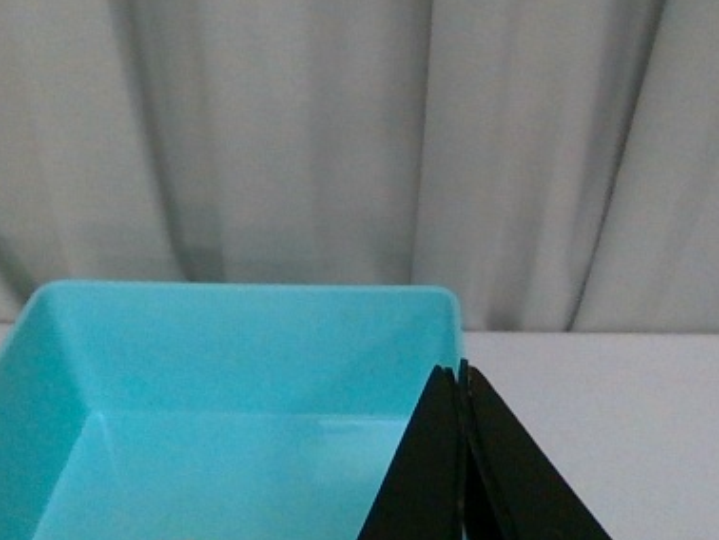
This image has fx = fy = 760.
Prompt: please estimate depth for point (645,147)
A: 8.5 inches B: 17.1 inches
Response: B

Prompt: Report the depth value at point (153,451).
A: 10.8 inches B: 18.6 inches C: 31.8 inches
Response: B

Prompt: quick q: point (174,183) under 8 inches from the cam?
A: No B: Yes
Response: A

Prompt: I'd like the distance from the camera to point (423,14).
A: 15.9 inches B: 4.6 inches C: 2.4 inches D: 8.5 inches
Response: A

Prompt: Check whether the distance from the camera to point (685,4) is below 30 inches.
A: No B: Yes
Response: B

Prompt: What is the true 3D distance from point (685,4) to point (174,183)?
A: 34.4 inches B: 7.5 inches C: 20.7 inches D: 12.5 inches
Response: D

Prompt: Distance from point (198,502) to point (681,495)?
A: 11.1 inches B: 21.6 inches C: 41.9 inches
Response: A

Prompt: Would you say point (198,502) lies more than 9 inches from where the camera is?
A: Yes B: No
Response: A

